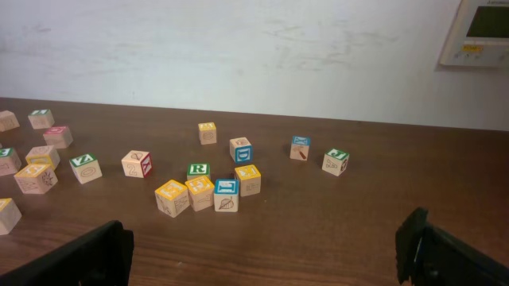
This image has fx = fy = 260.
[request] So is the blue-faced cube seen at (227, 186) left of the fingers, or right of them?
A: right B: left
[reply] B
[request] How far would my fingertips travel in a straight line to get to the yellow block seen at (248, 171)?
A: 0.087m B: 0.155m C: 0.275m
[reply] C
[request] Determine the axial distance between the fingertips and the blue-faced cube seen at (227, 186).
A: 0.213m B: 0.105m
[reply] A
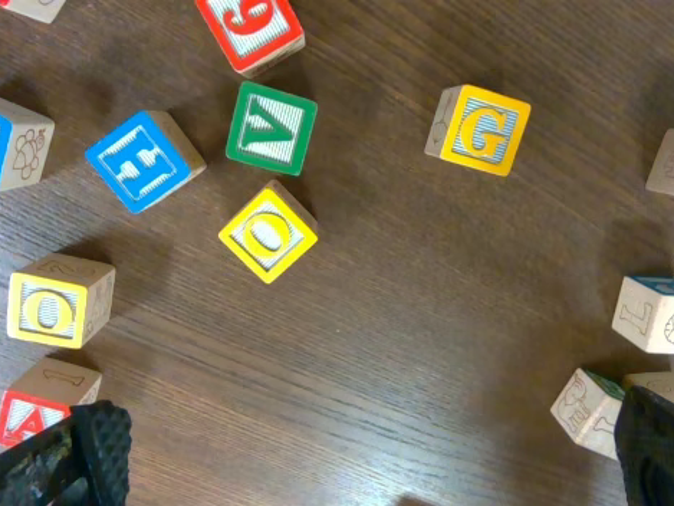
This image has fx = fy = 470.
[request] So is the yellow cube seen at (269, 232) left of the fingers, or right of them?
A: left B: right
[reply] A
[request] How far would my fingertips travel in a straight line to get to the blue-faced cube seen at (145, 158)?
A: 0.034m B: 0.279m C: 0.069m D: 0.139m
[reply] D
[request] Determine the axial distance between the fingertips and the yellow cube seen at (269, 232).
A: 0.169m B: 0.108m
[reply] B
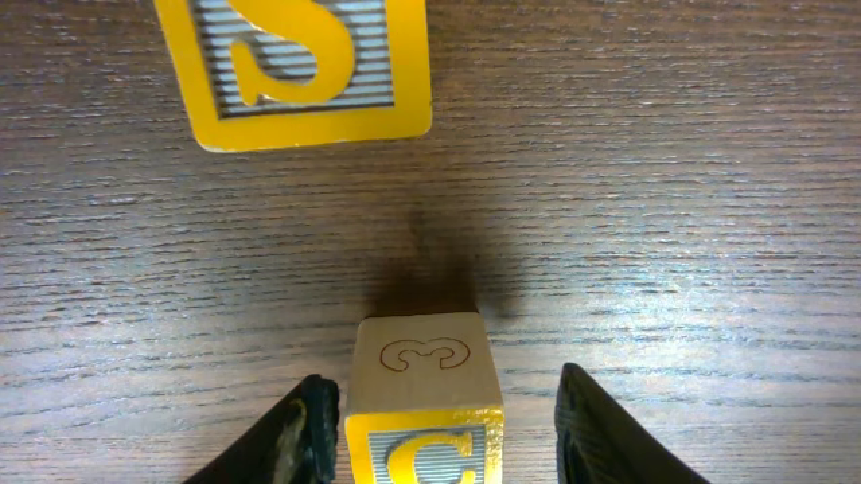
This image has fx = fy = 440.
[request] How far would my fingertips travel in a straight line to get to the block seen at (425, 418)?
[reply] 0.015m.
